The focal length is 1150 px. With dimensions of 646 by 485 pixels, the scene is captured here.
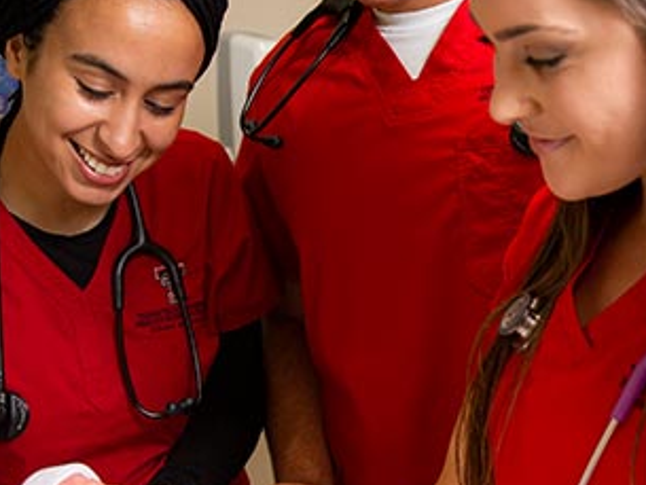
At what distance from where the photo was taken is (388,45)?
1382 mm

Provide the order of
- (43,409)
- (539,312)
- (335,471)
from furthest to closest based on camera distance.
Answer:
(335,471), (43,409), (539,312)

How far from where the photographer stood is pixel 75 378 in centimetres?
126

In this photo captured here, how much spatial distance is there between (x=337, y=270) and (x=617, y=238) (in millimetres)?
468

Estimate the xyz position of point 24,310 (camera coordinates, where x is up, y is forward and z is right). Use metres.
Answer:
(-0.07, 1.24, -0.31)

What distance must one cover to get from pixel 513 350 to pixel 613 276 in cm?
13

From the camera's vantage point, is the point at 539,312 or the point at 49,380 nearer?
the point at 539,312

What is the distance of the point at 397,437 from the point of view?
1394 mm

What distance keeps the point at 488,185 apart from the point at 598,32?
1.85 ft

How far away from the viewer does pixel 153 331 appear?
1.31 meters

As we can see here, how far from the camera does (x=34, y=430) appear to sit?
124 cm

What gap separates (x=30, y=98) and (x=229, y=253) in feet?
1.03

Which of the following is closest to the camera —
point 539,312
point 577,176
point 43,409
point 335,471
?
point 577,176

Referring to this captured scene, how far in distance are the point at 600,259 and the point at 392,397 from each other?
1.48 feet

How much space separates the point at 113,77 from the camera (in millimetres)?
1124

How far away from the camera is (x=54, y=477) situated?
1.04 metres

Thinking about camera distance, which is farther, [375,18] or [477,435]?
[375,18]

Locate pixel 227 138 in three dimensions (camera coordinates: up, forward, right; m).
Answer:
(0.20, 2.26, -0.18)

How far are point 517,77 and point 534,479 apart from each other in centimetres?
35

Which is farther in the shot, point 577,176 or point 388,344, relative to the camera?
point 388,344

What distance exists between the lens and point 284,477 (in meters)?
1.43

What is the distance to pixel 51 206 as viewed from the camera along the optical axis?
127 cm

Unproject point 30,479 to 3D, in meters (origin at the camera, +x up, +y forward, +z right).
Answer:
(-0.21, 1.05, -0.25)
